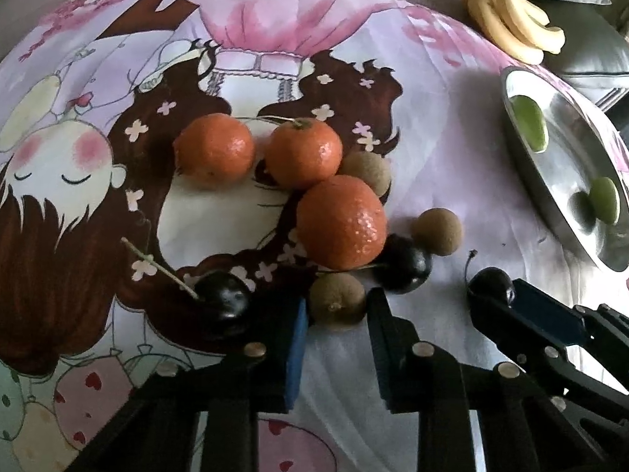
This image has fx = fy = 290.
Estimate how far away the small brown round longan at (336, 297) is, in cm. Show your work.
True span ≈ 2.3 cm
Endpoints: (336, 273), (336, 327)
Span in pixels = 327 - 273 = 54 px
Distance from the camera = focal length * true span / span in pixels = 290 * 2.3 / 54 = 12.4 cm
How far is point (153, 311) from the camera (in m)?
0.11
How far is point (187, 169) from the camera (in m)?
0.12
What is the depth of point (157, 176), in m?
0.13
